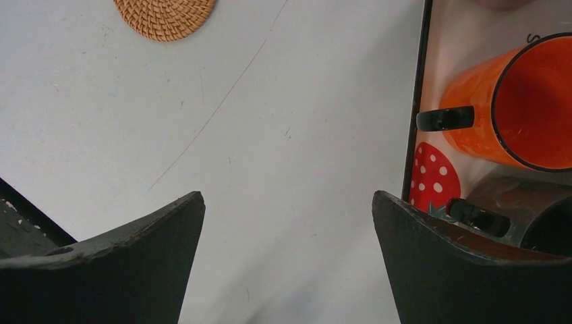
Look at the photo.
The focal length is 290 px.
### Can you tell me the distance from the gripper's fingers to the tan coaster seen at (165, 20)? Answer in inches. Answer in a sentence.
Right now, the tan coaster is 8.8 inches from the gripper tips.

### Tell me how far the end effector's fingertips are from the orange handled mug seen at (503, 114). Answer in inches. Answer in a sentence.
The orange handled mug seen at (503, 114) is located 9.1 inches from the end effector's fingertips.

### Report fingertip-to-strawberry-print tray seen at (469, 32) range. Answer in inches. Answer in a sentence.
Measured from the fingertips, the strawberry-print tray is 9.3 inches away.

